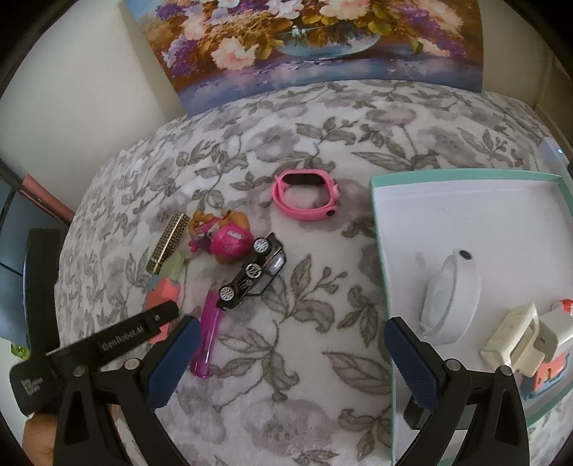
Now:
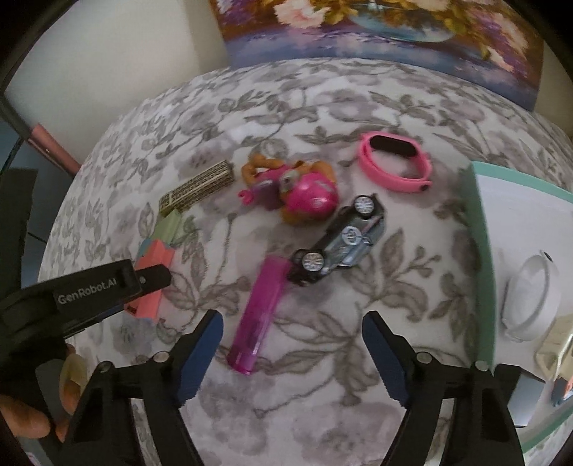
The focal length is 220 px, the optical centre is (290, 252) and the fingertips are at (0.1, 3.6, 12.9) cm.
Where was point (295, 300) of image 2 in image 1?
[231, 321]
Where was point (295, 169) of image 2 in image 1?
[219, 221]
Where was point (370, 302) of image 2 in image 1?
[284, 318]
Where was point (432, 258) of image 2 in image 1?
[338, 276]
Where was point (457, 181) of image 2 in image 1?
[368, 197]
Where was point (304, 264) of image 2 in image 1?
[221, 296]
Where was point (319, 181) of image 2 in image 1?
[231, 231]
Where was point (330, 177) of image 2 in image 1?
[242, 225]
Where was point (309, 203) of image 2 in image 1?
[224, 250]
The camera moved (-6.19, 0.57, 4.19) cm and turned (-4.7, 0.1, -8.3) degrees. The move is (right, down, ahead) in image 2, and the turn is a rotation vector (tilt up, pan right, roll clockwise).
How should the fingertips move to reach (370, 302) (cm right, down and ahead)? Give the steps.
Same point in image 1: (284, 318)
Lens distortion: small
Without the rotation = (284, 318) rotated by (4.7, -0.1, 8.3) degrees = (276, 297)
Shift in x = 276 - 370 = -94 px
Pixels from centre = 276 - 290 = -14 px
Depth = (focal length * move right - pixels from centre * move ahead) / shift = (220 * (-6.19) - (-14) * 4.19) / (-94) = (-1361.8 - (-58.66)) / (-94) = -1303.14 / (-94) = 13.9 cm
Right of the camera: about 5.3 cm
Down from the camera: about 3.3 cm
From the fingertips = (right, down, depth) - fingertips = (5.3, 3.3, 13.9) - (0.1, 3.6, 12.9) = (5.2, -0.3, 1.0) cm
Between the fingers? no
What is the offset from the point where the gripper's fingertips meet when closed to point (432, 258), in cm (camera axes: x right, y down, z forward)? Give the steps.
Same point in image 1: (338, 276)
Lens distortion: too large to triangulate
Depth: about 12.8 cm
Right of the camera: about 9.7 cm
Down from the camera: about 0.4 cm
From the fingertips = (right, down, depth) - fingertips = (9.7, 0.4, 12.8) - (0.1, 3.6, 12.9) = (9.6, -3.2, -0.1) cm
Between the fingers? no
